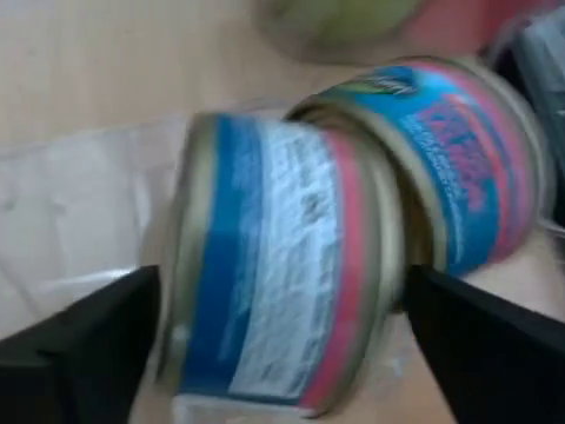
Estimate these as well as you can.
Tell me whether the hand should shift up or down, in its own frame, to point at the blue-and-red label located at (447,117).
Up
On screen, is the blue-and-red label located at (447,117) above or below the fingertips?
Above
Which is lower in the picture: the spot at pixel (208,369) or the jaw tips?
The spot at pixel (208,369)
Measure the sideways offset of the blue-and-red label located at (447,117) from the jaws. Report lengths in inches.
Right: 1.8 in
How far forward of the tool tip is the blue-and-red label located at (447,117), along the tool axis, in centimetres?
1.2 cm
